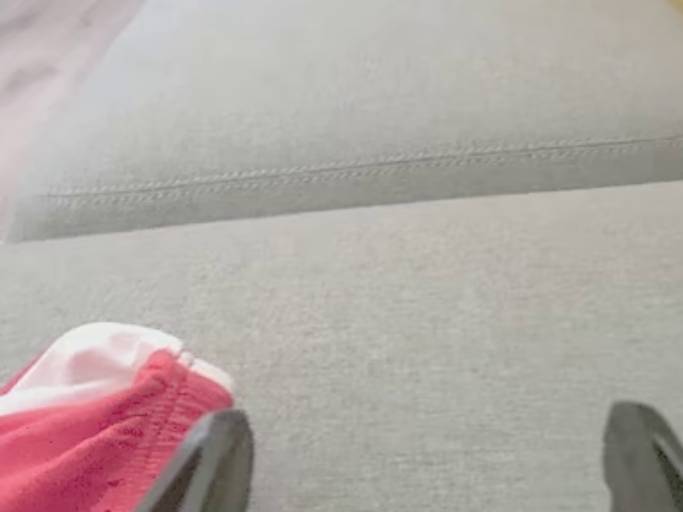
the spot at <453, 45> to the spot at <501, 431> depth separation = 16.0 in
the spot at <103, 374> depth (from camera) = 9.0 in
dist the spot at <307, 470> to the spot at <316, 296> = 4.1 in
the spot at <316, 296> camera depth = 14.1 in
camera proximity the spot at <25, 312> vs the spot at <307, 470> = the spot at <307, 470>
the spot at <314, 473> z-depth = 10.3 in
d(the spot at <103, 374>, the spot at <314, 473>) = 2.8 in
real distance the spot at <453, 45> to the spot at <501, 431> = 18.1 in
